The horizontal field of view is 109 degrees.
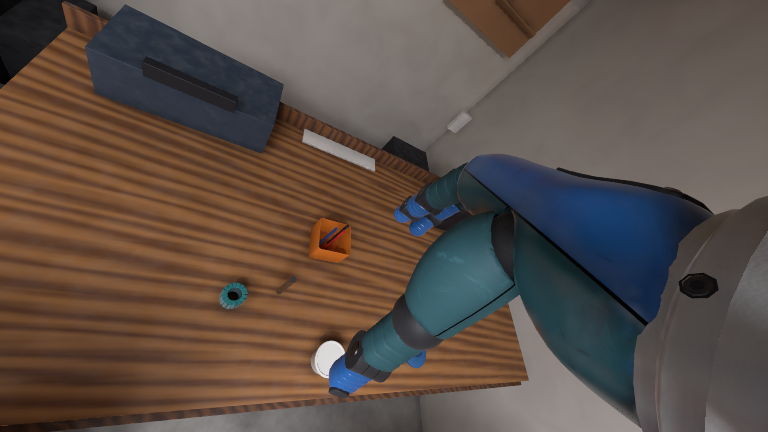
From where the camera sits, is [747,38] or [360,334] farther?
[747,38]

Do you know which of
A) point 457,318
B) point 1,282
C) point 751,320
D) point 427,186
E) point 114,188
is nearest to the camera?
point 751,320

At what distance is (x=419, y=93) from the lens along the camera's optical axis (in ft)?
7.57

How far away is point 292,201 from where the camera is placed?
1093 millimetres

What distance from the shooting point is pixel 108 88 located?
33.09 inches

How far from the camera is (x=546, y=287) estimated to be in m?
0.06

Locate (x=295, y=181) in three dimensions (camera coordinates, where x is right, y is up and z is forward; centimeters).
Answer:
(-37.2, 14.5, 114.4)

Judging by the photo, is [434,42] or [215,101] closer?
[215,101]

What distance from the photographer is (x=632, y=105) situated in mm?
1428

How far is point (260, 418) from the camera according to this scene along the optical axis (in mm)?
1479

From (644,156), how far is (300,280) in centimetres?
169.0

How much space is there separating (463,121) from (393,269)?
5.723 ft

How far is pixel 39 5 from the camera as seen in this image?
1293mm

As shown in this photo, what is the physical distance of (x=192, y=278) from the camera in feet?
2.58

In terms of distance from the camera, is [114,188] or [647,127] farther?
[647,127]

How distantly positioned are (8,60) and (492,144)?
273.6 cm

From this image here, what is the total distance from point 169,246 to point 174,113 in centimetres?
46.7

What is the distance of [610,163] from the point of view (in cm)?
144.1

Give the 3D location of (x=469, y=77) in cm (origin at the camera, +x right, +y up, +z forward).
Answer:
(69.1, 111.9, 220.1)

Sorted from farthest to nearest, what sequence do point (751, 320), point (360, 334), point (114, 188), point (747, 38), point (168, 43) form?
point (747, 38) → point (168, 43) → point (114, 188) → point (360, 334) → point (751, 320)

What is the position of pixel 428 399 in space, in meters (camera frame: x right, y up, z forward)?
(0.327, -1.348, 2.002)

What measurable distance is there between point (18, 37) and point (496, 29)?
8.036 feet

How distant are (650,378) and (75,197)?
3.582 ft
